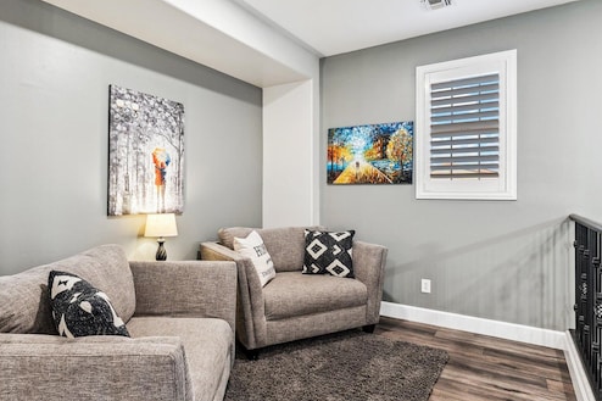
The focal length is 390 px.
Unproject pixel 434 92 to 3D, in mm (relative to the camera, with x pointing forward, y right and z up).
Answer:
(3485, 1162, 957)

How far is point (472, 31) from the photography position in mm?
3327

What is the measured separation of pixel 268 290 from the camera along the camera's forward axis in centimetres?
278

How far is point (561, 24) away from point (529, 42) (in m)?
0.22

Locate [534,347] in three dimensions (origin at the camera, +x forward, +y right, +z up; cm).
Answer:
(307, 173, -110)

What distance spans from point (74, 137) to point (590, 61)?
3626mm

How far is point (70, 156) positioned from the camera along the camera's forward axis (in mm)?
2336

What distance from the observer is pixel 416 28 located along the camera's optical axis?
11.0 feet

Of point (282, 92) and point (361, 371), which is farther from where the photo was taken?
point (282, 92)

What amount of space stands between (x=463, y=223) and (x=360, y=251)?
92 cm

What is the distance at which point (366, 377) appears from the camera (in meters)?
2.44

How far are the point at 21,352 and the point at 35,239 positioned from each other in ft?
4.44

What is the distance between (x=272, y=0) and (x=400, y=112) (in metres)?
1.55

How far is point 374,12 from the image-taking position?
10.00ft

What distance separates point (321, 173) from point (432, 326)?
1.75 meters

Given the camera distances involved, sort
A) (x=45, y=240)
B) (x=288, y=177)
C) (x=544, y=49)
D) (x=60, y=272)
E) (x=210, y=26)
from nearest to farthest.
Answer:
(x=60, y=272), (x=45, y=240), (x=210, y=26), (x=544, y=49), (x=288, y=177)

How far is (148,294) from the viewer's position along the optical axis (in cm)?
223

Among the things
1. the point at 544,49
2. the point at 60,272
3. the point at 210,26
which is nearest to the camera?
the point at 60,272

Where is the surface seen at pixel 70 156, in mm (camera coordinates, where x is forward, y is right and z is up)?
(2336, -1456, 277)

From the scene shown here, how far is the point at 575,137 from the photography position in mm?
2999

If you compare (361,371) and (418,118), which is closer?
(361,371)

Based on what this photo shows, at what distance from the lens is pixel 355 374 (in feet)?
8.11

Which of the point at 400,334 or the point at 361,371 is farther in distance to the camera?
the point at 400,334
